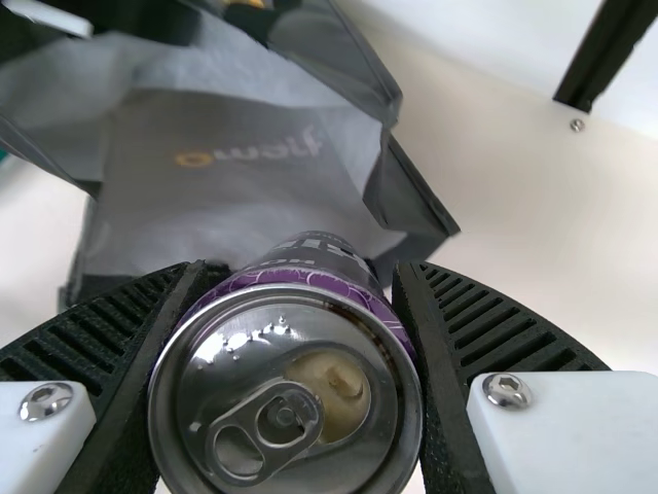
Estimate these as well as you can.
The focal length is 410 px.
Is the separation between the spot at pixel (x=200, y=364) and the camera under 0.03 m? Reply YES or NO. NO
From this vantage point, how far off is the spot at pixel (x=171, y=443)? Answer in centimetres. Approx. 7.8 cm
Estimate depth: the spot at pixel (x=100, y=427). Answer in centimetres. Approx. 6.6 cm
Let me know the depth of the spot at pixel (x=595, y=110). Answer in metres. Approx. 0.415 m
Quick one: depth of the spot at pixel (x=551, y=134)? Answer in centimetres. Approx. 42.4 cm
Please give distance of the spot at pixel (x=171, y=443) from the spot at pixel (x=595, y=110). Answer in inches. Approx. 19.3 in
